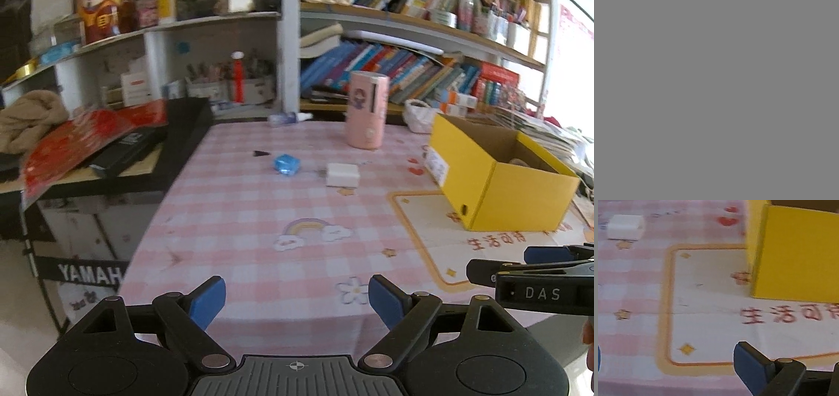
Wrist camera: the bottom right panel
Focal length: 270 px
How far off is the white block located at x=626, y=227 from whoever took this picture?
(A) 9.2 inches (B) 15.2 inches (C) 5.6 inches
(B) 15.2 inches

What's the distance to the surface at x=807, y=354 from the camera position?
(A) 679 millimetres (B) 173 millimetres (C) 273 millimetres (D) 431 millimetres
(C) 273 millimetres

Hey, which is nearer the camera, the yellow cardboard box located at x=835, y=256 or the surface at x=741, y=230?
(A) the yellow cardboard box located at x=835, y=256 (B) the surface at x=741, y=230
(A) the yellow cardboard box located at x=835, y=256

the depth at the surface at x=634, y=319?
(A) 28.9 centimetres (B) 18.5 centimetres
(A) 28.9 centimetres

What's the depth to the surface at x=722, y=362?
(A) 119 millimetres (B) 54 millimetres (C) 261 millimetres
(C) 261 millimetres

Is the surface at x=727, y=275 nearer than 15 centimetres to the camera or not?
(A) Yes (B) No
(B) No

